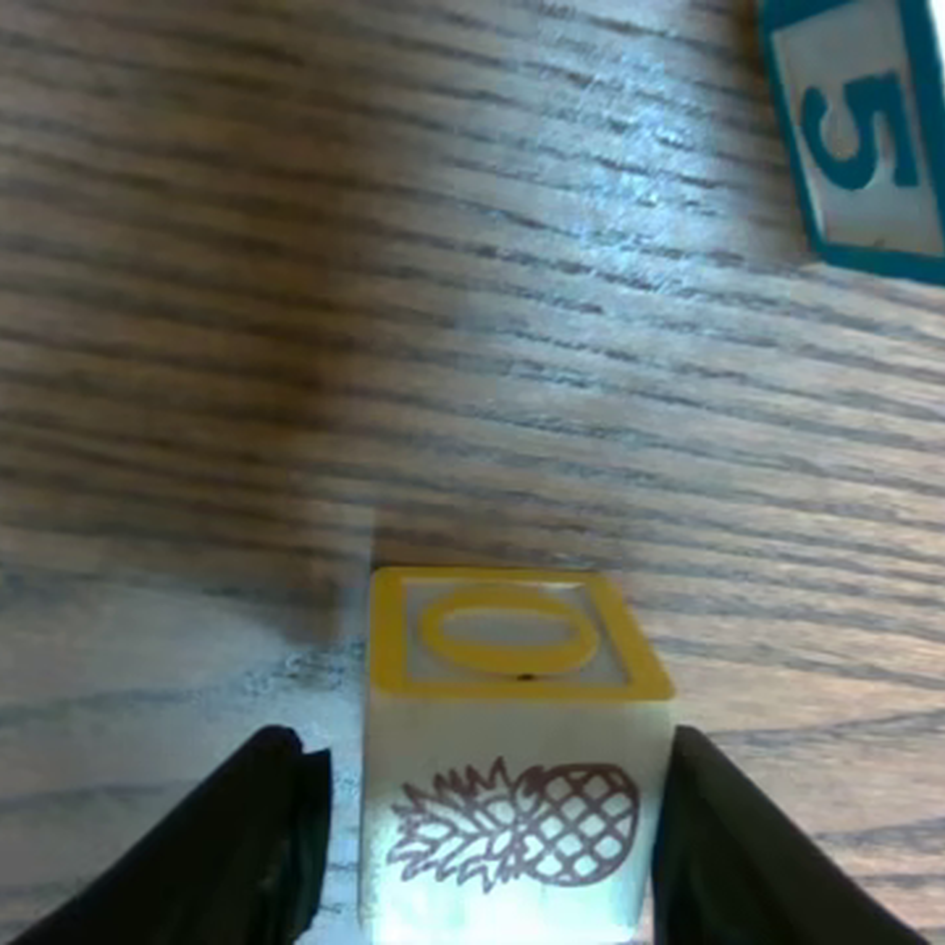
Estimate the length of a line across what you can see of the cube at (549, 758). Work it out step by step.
Actual size: about 2.9 cm
Opposite edges: (366, 754), (668, 762)
Size in pixels = sqrt((668 - 366)^2 + (762 - 754)^2) = 302 px
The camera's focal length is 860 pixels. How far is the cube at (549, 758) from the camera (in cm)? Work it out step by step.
Depth = focal length * actual size / size in pixels = 860 * 2.9 / 302 = 8.3 cm
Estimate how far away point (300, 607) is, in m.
0.109
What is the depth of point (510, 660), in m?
0.088
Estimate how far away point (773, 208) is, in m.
0.098
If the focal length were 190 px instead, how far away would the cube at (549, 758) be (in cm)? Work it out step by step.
Depth = focal length * actual size / size in pixels = 190 * 2.9 / 302 = 1.8 cm
